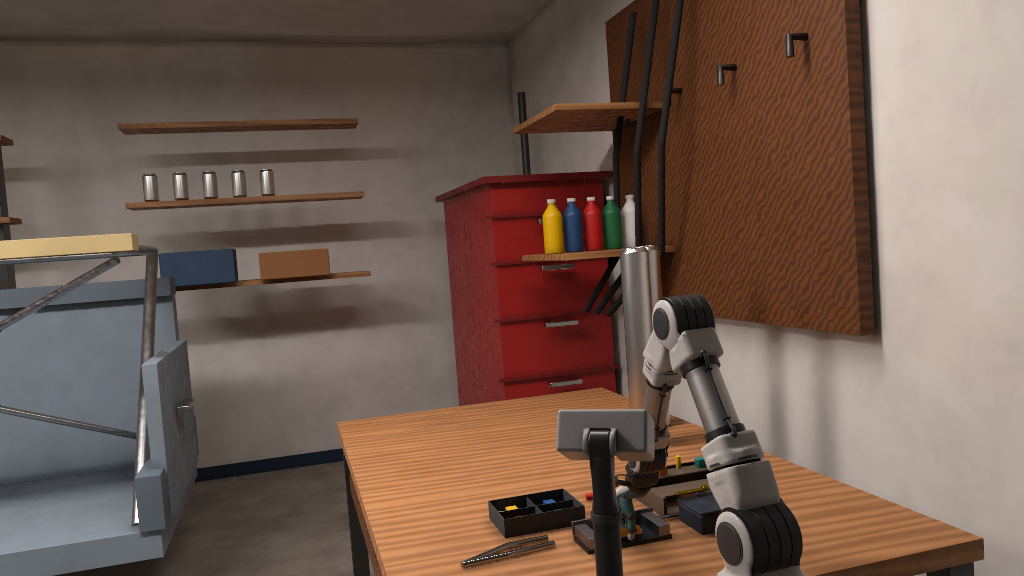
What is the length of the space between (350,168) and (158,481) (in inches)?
130.80

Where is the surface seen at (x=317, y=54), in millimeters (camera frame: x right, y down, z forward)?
(-1491, -1790, 5929)

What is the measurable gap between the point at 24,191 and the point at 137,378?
6.918ft

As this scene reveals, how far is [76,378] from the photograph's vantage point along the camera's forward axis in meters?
4.18

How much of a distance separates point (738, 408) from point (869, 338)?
936 mm

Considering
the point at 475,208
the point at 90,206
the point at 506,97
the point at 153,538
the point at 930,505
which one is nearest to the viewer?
the point at 930,505

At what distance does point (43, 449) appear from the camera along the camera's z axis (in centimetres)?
415.1

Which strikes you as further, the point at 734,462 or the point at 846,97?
the point at 846,97

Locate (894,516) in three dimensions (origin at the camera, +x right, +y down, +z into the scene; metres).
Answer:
(0.950, 0.567, 1.920)

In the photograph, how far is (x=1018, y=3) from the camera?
2.05m

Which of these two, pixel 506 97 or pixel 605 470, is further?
pixel 506 97

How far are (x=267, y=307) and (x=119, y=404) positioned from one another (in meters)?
1.73

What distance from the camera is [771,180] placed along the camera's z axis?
9.851 feet

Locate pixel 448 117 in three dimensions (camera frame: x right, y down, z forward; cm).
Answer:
(-51.2, -137.3, 623.1)

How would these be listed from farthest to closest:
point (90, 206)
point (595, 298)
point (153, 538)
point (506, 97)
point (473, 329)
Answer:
point (506, 97), point (90, 206), point (473, 329), point (595, 298), point (153, 538)

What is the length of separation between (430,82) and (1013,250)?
4.79 metres

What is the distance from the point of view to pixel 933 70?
232.6 centimetres

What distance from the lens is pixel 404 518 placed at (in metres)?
2.16

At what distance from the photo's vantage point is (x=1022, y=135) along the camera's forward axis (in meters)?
2.07

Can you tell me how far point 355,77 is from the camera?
19.732 ft

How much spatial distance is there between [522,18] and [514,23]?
128 mm

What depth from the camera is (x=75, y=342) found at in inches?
164.50
